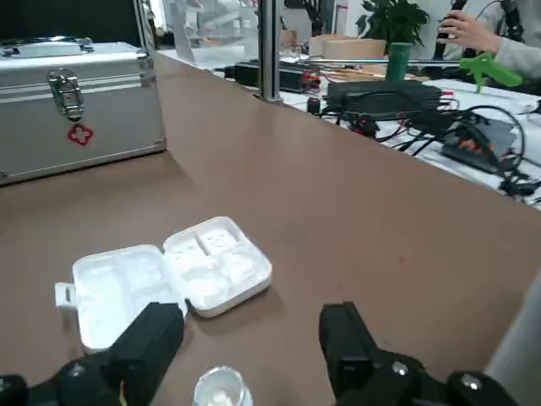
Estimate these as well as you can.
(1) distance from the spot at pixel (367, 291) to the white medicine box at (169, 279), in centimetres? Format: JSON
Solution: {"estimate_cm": 17.8}
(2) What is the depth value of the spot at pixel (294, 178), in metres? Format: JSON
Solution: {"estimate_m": 0.480}
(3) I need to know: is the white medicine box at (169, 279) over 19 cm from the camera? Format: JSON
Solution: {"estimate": true}
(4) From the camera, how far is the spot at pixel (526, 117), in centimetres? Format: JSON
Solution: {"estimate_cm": 73.2}
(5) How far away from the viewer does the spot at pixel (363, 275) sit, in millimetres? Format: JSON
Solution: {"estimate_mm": 314}
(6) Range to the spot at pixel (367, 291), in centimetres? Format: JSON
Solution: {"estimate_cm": 29.8}
